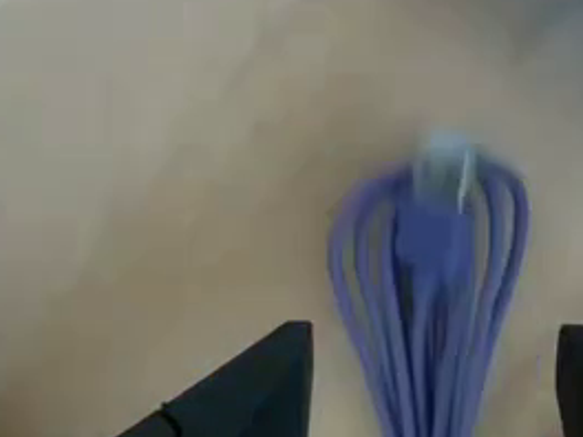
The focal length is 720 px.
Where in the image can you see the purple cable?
(425,268)

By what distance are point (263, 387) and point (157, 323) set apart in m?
0.090

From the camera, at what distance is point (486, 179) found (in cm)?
16.0

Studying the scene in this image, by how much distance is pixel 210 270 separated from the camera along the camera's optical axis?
0.544 ft

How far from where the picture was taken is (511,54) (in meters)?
0.159

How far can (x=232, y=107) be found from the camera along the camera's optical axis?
0.161m

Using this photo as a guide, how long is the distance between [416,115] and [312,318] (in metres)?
0.053

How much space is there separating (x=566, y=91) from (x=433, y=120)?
0.104 ft

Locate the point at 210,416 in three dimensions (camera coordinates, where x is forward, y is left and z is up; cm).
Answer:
(7.5, 0.8, -2.0)

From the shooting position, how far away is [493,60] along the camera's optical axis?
159mm

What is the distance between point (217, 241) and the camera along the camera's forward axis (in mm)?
165

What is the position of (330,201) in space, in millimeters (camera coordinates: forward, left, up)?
(163, -9, 4)

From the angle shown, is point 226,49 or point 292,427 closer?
point 292,427

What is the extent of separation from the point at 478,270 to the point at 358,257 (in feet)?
0.092

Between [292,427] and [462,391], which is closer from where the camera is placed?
[292,427]

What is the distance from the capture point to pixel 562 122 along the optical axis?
0.526 feet

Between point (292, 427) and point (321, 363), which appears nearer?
point (292, 427)

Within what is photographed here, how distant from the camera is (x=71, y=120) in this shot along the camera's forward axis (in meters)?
0.162
